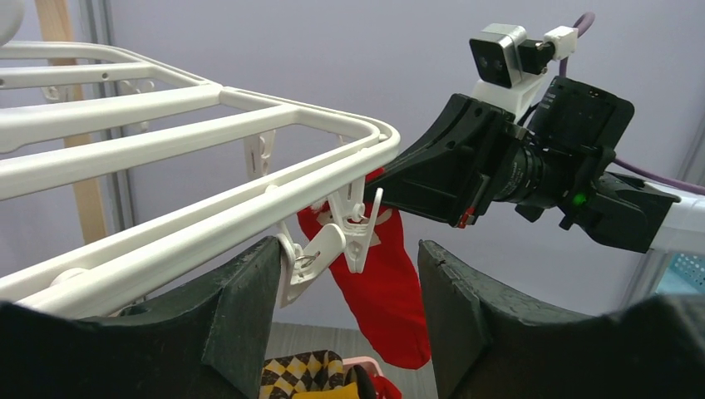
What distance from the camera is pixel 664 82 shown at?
587mm

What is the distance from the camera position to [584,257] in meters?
0.71

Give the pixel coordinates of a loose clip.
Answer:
[311, 254]

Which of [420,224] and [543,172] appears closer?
[543,172]

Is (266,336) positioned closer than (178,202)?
Yes

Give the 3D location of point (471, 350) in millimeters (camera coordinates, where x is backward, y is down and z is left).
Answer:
(-79, 33, -27)

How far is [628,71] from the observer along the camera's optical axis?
0.58 metres

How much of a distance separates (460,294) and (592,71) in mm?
662

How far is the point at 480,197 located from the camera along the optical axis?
0.939ft

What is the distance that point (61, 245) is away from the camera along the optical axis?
0.58 metres

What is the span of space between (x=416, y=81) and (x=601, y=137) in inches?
13.77

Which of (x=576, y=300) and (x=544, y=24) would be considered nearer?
(x=544, y=24)

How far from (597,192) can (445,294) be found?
0.920ft

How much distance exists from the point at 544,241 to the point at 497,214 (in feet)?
0.38

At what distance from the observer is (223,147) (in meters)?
0.65

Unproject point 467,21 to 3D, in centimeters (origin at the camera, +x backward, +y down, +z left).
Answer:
(-56.3, -28.5, -18.2)

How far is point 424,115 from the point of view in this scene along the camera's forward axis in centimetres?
61.8

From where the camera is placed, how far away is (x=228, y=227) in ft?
0.37
